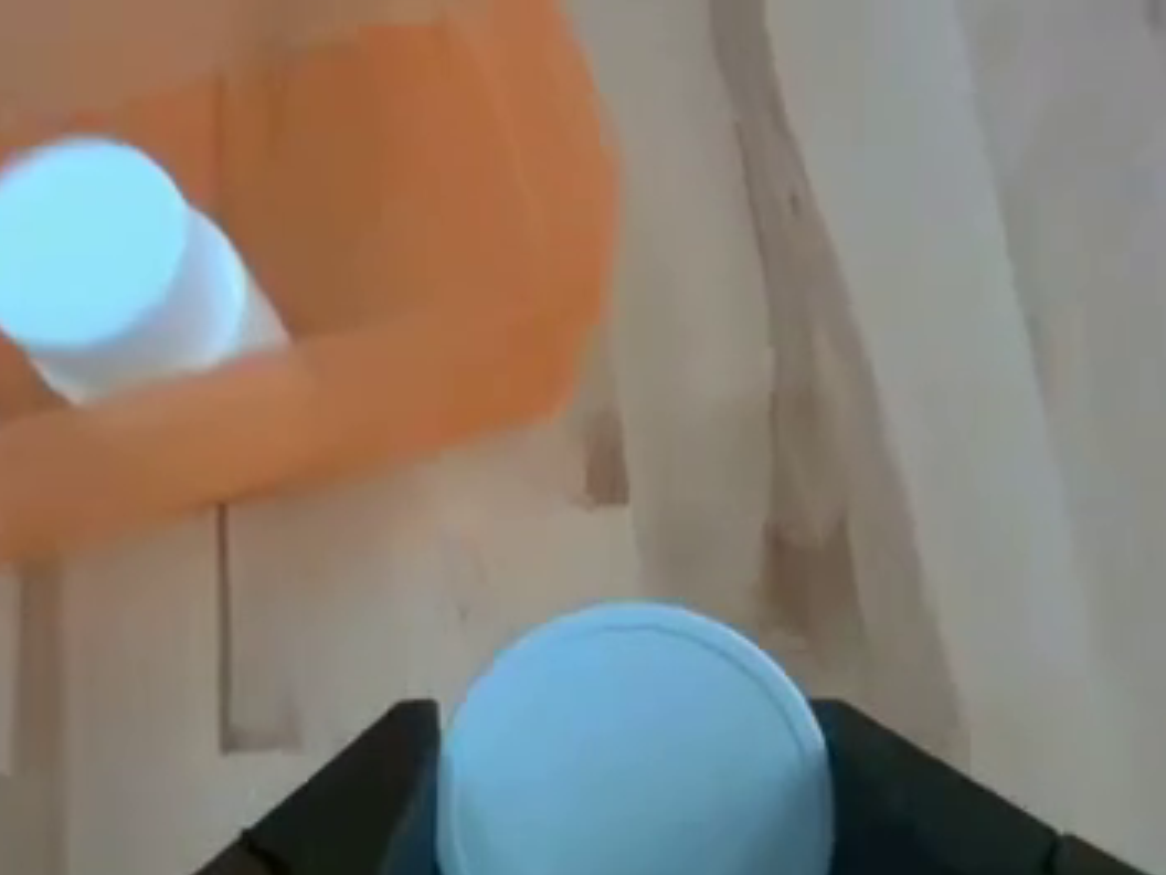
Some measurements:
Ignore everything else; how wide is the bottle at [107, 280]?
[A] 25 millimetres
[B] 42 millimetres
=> [B]
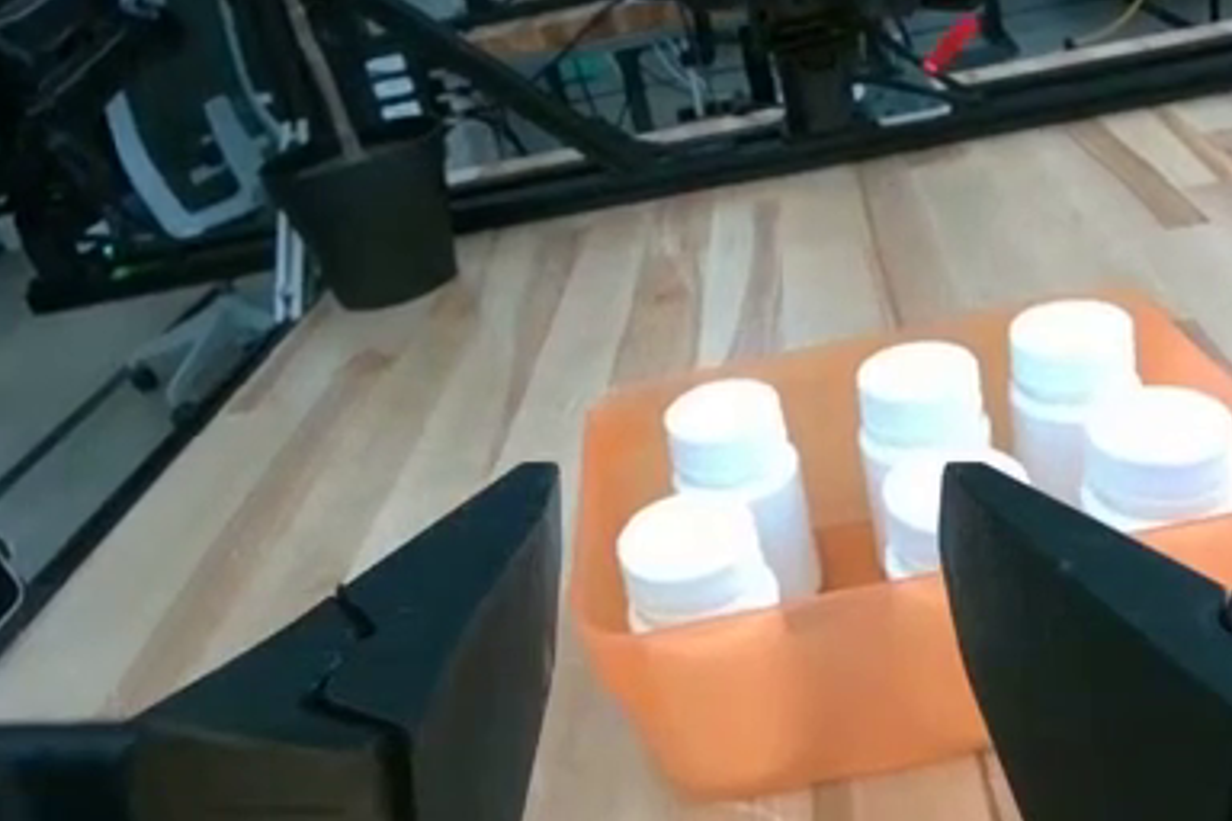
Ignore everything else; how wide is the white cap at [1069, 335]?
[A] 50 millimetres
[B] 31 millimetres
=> [B]
